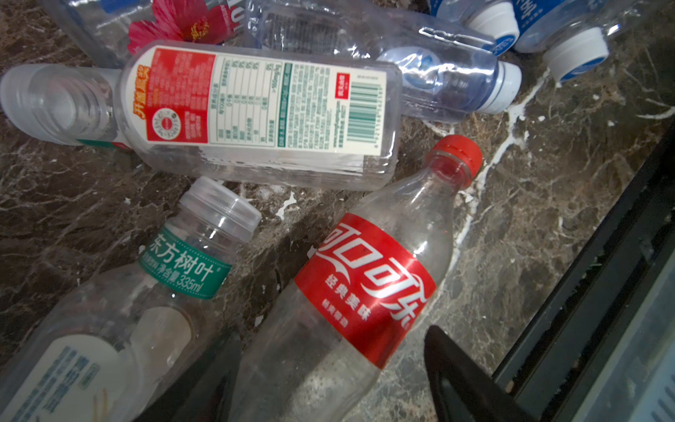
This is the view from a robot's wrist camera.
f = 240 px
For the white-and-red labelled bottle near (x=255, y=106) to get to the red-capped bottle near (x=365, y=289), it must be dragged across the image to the right.
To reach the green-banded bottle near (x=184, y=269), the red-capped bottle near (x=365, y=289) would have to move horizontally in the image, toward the left.
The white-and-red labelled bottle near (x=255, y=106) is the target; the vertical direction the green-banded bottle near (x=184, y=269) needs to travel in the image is up.
